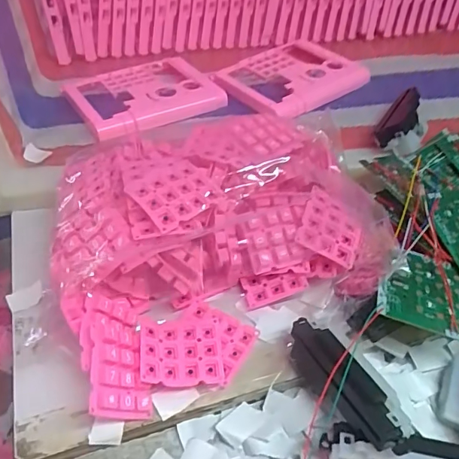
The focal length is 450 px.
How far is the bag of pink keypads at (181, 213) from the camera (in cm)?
37.7
